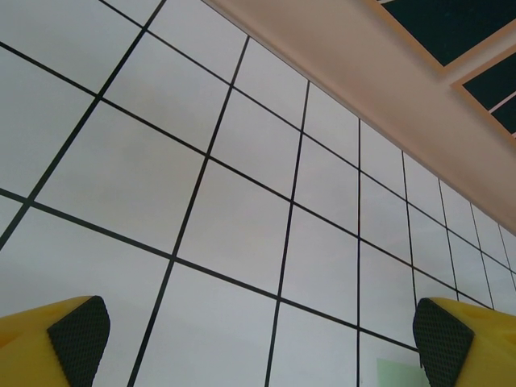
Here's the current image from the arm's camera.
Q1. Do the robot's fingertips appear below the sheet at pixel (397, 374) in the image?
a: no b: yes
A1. a: no

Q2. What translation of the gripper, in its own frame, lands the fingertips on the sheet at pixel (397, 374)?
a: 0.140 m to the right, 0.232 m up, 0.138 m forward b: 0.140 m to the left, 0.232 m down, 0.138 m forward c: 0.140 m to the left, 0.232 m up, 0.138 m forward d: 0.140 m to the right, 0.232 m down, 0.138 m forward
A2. d: 0.140 m to the right, 0.232 m down, 0.138 m forward

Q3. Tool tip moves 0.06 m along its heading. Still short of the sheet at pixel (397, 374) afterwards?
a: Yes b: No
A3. a: Yes

